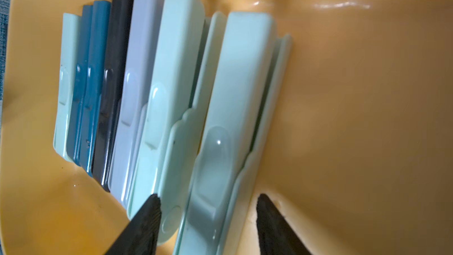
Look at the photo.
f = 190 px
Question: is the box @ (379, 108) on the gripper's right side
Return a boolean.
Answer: true

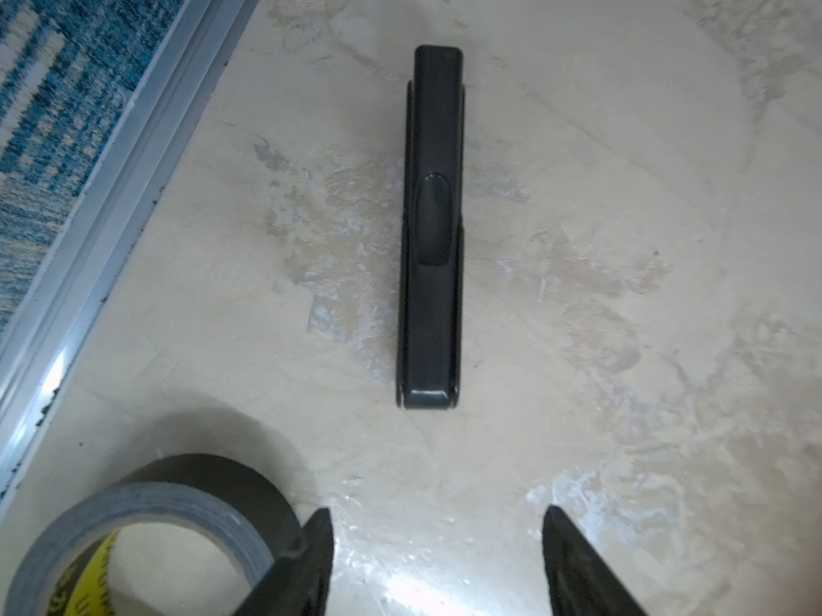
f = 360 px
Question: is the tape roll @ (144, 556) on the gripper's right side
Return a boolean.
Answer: false

